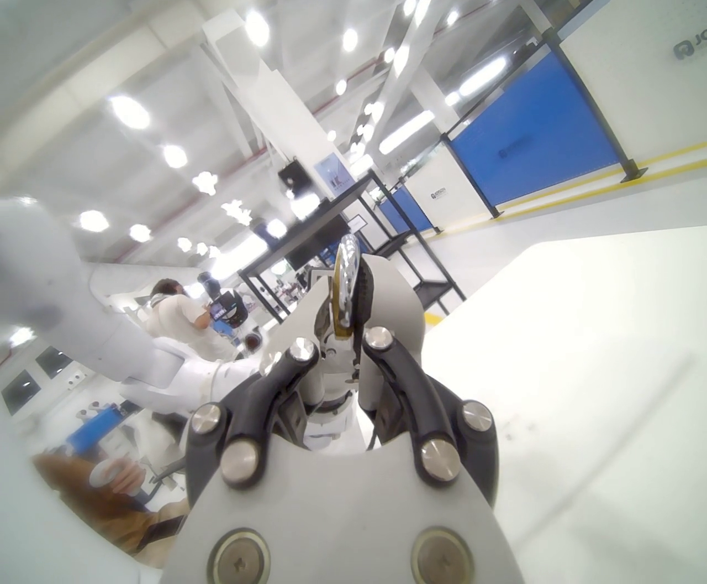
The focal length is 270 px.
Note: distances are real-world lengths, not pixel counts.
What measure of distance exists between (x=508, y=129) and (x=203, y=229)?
6355 mm

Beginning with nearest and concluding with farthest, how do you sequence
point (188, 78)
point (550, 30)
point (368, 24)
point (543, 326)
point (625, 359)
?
point (625, 359) → point (543, 326) → point (550, 30) → point (188, 78) → point (368, 24)

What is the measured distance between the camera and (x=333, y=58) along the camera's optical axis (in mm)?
4746

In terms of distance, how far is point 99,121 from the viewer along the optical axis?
11.170 ft

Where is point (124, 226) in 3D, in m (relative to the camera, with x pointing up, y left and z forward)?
(1.110, 4.617, 5.231)

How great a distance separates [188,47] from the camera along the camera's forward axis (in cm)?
334.0

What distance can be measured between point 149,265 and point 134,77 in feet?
14.137

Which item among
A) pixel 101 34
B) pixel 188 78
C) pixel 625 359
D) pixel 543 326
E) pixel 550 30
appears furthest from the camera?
pixel 188 78

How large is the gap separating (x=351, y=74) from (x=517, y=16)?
3.687 meters

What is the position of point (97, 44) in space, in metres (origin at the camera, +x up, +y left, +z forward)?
(2.876, 3.082, 2.835)

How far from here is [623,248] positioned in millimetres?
407

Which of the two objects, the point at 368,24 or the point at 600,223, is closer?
the point at 600,223

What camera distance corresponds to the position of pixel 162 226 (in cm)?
589.9

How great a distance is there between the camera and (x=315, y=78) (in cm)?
492.6

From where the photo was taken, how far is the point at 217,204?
6.044 m

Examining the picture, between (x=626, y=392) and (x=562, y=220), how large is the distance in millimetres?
2374

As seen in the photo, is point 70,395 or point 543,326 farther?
point 70,395

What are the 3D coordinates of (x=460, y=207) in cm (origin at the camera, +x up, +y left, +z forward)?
(99.8, -150.9, 360.3)

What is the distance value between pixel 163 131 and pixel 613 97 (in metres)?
5.554

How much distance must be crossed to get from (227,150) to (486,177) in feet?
16.087

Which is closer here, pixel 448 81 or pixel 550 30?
pixel 550 30

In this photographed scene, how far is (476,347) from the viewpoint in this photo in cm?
47.5

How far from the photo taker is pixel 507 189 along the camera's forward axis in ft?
9.478
